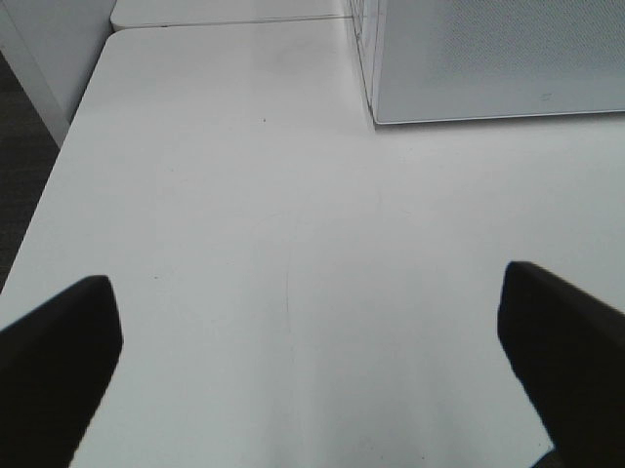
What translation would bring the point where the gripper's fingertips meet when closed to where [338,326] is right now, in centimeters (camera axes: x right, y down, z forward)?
(2.2, 6.0, 26.7)

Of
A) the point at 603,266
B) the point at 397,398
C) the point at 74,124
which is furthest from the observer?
the point at 74,124

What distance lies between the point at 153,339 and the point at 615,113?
531 millimetres

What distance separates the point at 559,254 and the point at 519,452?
0.579 feet

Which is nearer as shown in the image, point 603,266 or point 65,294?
point 65,294

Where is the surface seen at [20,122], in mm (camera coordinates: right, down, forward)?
(-1004, -313, 1687)

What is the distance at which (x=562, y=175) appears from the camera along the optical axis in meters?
0.483

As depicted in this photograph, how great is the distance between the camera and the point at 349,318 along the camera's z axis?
39.2cm

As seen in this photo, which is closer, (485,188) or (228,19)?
(485,188)

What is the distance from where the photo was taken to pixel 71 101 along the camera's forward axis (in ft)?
1.934

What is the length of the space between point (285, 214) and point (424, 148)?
16.9cm

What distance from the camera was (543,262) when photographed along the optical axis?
41.9 cm

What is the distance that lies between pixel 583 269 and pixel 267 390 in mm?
282

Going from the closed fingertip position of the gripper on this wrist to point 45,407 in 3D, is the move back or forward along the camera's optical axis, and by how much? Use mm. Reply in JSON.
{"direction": "back", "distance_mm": 30}

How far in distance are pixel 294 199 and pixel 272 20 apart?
1.141 feet

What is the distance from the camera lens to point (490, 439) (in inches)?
13.03

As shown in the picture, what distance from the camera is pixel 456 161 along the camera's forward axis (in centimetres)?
50.2

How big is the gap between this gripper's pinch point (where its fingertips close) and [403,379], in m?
0.264

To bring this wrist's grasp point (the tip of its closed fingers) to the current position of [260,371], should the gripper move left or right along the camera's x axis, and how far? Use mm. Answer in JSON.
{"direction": "left", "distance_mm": 38}

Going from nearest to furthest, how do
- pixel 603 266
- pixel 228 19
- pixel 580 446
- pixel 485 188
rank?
pixel 580 446, pixel 603 266, pixel 485 188, pixel 228 19

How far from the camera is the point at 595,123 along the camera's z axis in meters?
0.530

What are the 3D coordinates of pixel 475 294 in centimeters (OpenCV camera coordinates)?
(13.6, 6.8, 40.2)

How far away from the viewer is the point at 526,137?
0.519m

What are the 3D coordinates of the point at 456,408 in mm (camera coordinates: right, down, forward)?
(103, 139, 344)

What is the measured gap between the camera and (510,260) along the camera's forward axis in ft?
1.384

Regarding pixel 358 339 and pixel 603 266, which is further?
pixel 603 266

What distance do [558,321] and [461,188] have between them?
39.4 centimetres
